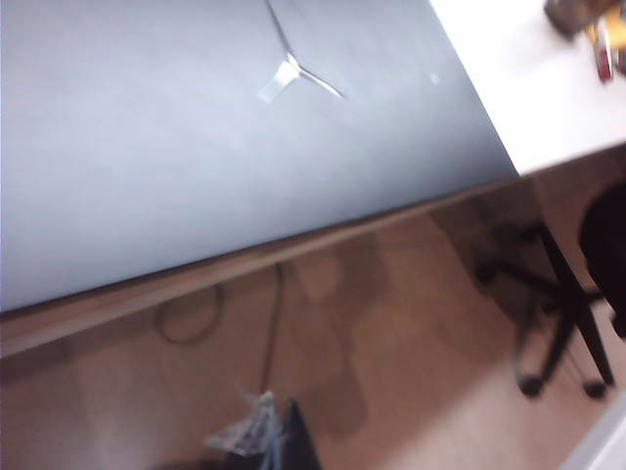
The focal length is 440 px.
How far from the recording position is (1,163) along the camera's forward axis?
0.158 meters

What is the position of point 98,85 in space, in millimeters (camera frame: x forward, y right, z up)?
(190, -95, 64)

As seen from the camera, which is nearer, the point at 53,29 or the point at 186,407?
the point at 53,29

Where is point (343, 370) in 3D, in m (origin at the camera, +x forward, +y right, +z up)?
(1.119, 0.057, -0.338)

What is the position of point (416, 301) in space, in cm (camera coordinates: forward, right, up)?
(134.9, 28.8, -19.7)

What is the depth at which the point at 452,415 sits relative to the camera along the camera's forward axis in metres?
1.251

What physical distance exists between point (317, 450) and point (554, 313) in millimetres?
1122

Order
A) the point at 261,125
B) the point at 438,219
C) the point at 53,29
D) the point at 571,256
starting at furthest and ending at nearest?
the point at 571,256
the point at 438,219
the point at 261,125
the point at 53,29

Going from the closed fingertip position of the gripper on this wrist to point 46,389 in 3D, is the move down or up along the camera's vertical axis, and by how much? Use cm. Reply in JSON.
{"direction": "down", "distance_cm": 23.0}

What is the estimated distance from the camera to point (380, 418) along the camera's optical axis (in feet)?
3.679

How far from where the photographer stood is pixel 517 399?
4.656 ft

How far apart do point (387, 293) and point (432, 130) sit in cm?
102.0

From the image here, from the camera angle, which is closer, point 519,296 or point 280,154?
point 280,154

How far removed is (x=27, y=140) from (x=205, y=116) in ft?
0.247

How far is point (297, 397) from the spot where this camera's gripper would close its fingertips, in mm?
992

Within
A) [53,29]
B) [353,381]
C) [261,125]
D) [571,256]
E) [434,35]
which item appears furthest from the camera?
[571,256]

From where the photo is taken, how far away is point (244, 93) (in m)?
0.233

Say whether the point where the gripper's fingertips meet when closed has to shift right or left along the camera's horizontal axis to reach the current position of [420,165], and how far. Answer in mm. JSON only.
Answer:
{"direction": "right", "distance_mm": 73}

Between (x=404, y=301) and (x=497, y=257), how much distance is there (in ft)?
1.755

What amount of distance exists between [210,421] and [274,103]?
82.8 centimetres

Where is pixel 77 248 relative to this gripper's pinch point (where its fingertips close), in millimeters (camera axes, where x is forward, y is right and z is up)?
(65, -78, 34)

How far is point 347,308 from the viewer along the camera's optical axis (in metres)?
1.201

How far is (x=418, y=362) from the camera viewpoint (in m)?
1.258

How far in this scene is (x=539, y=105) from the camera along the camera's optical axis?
1.605ft

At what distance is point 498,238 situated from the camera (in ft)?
5.602

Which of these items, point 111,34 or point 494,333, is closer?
point 111,34

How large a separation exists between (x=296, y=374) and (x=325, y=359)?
8.9 centimetres
